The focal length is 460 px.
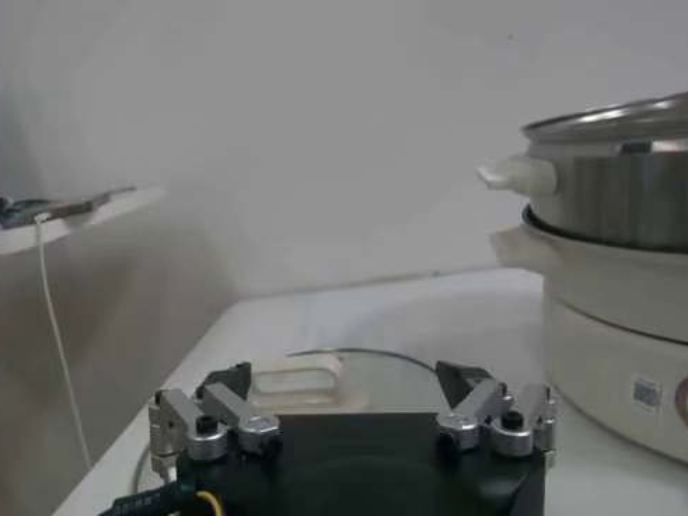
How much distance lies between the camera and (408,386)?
17.24 inches

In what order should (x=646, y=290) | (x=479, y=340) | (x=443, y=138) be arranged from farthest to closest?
(x=443, y=138) → (x=479, y=340) → (x=646, y=290)

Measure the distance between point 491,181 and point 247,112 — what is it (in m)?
0.461

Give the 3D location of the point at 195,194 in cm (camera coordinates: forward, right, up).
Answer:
(73.3, -24.1, 10.3)

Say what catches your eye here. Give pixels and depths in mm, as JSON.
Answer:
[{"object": "cover", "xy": [359, 368], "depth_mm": 485}, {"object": "steamer", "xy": [653, 168], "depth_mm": 260}]

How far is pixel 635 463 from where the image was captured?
310mm

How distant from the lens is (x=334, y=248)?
737 millimetres

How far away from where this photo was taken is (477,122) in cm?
66.7

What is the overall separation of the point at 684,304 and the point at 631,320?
0.033 m

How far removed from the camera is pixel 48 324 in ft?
2.714

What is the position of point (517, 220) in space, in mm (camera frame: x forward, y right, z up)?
(700, 258, 55)

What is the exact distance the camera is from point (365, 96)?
2.195ft

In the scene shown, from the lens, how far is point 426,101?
26.17 inches

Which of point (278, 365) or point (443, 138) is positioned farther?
point (443, 138)

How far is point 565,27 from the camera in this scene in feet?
2.043

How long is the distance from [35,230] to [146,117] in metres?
0.386

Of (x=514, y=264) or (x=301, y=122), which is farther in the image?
(x=301, y=122)
